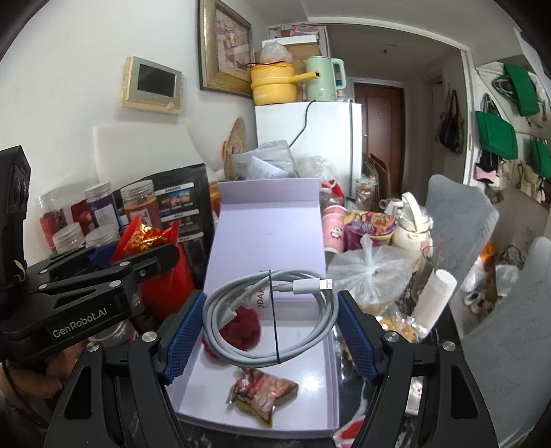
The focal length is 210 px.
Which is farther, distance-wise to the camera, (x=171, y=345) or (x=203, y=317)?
(x=203, y=317)

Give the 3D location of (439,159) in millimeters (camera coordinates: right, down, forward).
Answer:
(1967, -797, 1935)

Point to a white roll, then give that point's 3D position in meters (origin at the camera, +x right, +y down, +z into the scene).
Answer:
[434,296], at (0.256, 0.113, 0.260)

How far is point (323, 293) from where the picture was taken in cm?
10.9

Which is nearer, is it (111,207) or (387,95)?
(111,207)

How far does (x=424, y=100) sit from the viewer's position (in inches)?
82.63

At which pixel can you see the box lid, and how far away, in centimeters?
[268,227], 43.7 centimeters

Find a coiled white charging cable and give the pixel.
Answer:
[272, 321]

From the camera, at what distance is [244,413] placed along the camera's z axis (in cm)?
20.5

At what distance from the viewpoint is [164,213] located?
0.39m

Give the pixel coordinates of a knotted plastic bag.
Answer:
[369, 272]

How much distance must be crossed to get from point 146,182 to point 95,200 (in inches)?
4.36

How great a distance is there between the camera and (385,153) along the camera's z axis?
10.758ft

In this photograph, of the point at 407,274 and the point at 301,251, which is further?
the point at 301,251

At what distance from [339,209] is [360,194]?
22.6 centimetres

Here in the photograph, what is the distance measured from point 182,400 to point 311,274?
0.30 meters

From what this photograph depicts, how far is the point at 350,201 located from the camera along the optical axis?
80.4 cm

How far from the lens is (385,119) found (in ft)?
9.94

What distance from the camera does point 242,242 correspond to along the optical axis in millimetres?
420

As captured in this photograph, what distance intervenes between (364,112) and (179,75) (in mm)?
3511

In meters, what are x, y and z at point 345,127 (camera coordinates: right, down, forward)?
(0.320, -0.440, 0.872)
